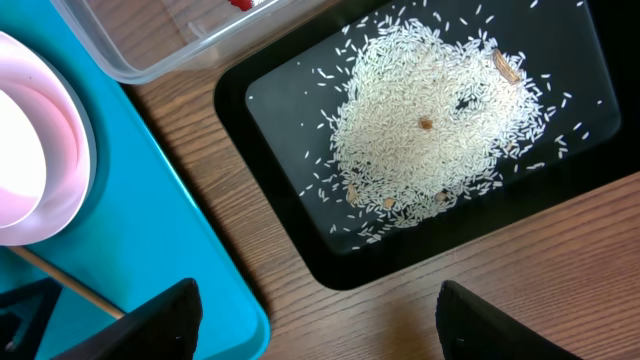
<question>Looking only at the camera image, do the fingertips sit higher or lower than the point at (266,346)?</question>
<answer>The fingertips are higher in the camera image.</answer>
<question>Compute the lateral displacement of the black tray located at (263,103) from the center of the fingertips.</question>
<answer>Roughly 0.044 metres to the left.</answer>
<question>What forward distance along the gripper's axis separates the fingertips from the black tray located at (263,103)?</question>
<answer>The black tray located at (263,103) is 0.191 metres ahead.</answer>
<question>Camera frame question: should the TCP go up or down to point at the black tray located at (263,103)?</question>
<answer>It's up.</answer>
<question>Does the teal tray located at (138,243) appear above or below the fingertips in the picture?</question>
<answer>The teal tray located at (138,243) appears above the fingertips in the picture.</answer>
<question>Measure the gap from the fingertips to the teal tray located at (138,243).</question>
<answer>0.270 metres, roughly.</answer>
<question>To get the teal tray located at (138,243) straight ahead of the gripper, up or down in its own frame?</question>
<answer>For pointing at the teal tray located at (138,243), the required vertical shift in gripper coordinates is down.</answer>
